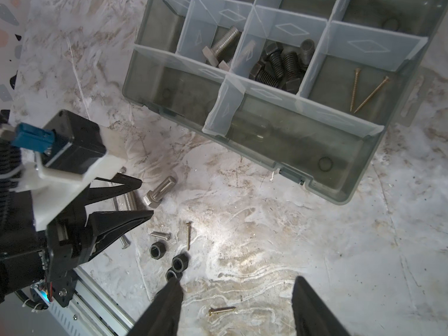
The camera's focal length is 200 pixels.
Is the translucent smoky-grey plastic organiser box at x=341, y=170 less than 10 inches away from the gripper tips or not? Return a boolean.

True

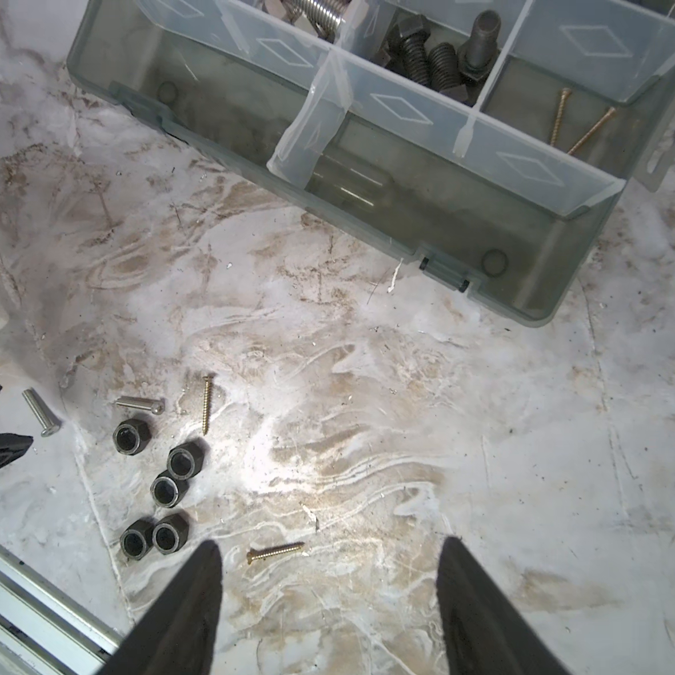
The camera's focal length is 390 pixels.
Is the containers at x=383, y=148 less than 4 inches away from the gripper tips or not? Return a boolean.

False

